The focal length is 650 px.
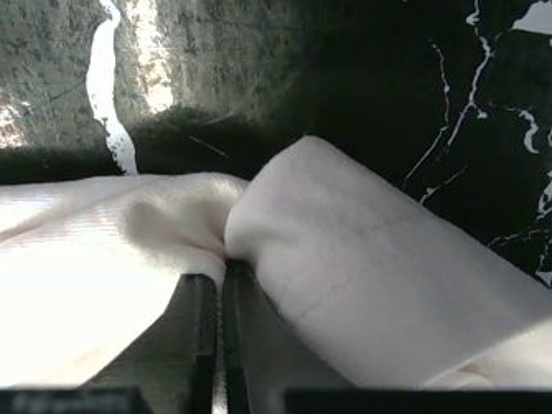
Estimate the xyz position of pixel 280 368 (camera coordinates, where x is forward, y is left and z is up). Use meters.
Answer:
(0.086, -0.001, -0.021)

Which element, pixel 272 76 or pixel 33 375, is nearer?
pixel 272 76

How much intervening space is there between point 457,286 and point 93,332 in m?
0.085

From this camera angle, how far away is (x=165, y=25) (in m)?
0.116

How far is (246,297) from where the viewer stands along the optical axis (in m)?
0.116

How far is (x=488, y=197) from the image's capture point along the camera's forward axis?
0.130 meters

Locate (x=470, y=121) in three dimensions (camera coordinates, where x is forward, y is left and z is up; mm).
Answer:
(120, -35, 16)

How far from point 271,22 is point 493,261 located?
0.060 meters

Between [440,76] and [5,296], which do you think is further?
[5,296]

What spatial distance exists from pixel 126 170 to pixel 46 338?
1.97 inches

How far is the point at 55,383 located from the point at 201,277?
6.8 centimetres

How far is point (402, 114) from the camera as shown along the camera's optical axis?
0.121 meters

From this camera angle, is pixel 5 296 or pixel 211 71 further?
pixel 5 296

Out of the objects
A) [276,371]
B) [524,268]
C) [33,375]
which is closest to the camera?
[276,371]

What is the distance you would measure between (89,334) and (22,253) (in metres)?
0.026

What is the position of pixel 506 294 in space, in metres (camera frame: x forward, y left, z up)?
(0.117, -0.040, -0.015)

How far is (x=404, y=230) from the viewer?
119 millimetres

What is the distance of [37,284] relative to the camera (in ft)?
0.476

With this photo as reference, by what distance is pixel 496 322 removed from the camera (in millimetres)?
114

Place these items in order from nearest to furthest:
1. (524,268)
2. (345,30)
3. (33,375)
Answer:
(345,30) < (524,268) < (33,375)

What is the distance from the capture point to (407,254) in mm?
117

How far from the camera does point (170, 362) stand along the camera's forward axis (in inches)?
3.44

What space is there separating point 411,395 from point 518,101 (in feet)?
0.303
